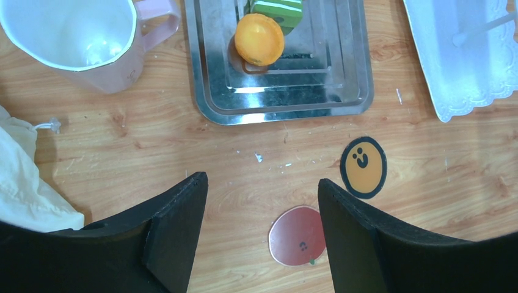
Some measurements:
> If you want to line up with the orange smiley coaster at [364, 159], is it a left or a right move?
right
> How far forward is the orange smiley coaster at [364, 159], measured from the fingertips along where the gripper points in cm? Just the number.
16.1
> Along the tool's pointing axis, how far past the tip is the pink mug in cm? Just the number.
17.2
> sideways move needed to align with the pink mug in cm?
left 18.8
